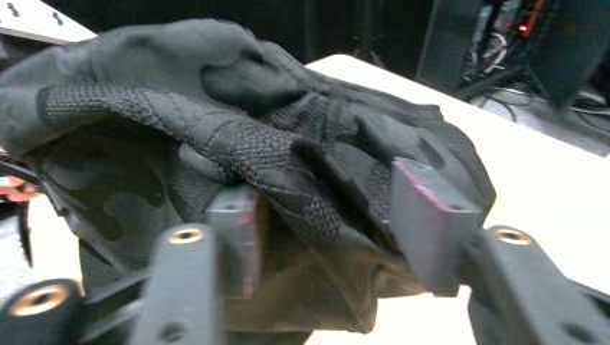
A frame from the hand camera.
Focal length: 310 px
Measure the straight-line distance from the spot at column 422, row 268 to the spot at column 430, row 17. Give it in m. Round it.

1.8 meters

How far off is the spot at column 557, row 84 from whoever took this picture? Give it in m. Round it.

1.6 meters

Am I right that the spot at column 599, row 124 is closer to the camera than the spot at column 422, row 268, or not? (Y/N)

N

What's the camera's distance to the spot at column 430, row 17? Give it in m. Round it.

1.5 meters

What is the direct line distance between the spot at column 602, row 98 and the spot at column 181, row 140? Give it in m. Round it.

2.2 meters

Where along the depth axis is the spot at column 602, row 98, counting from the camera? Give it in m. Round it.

1.6 meters

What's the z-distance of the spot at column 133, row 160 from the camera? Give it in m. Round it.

0.1 meters

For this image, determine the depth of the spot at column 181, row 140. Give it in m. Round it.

0.1 meters

